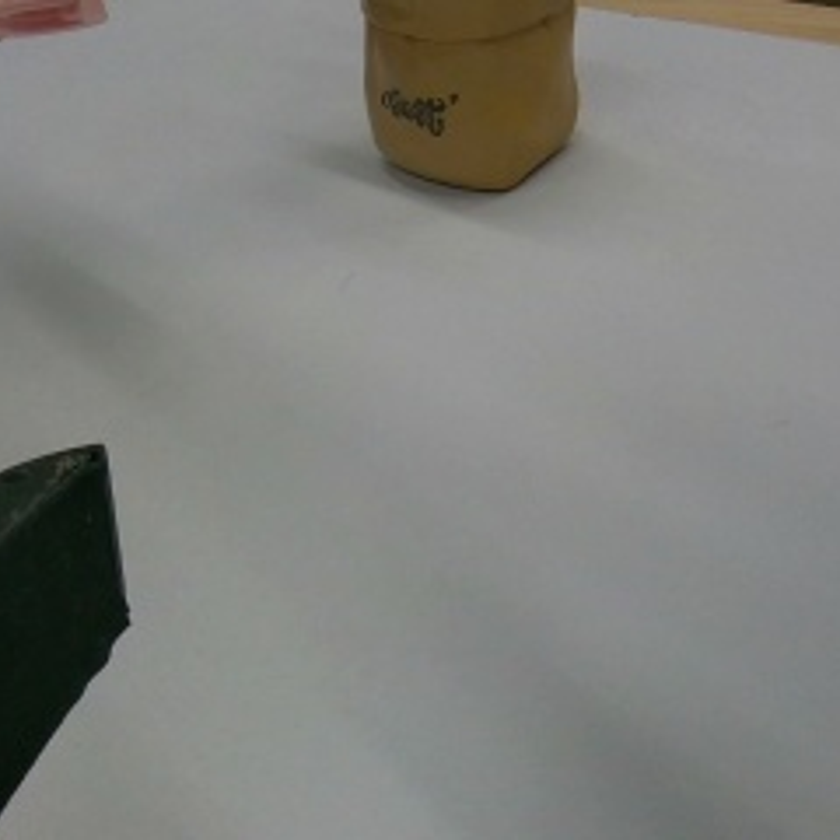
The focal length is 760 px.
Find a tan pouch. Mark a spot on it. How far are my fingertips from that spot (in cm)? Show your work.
Where the fingertips would meet: at (478, 463), depth ≈ 11.2 cm
Tan pouch: at (467, 61), depth ≈ 26.0 cm
Ahead = object depth − fingertip depth = 26.0 − 11.2 = 14.8 cm
Right of the fingertips ≈ 0.8 cm
Down from the fingertips ≈ -12.9 cm
Total distance = √(ahead² + right² + down²) = √(14.8² + 0.8² + (-12.9)²) = 19.6 cm
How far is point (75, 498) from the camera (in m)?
0.079
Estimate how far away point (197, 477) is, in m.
0.214
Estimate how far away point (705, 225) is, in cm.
26.0
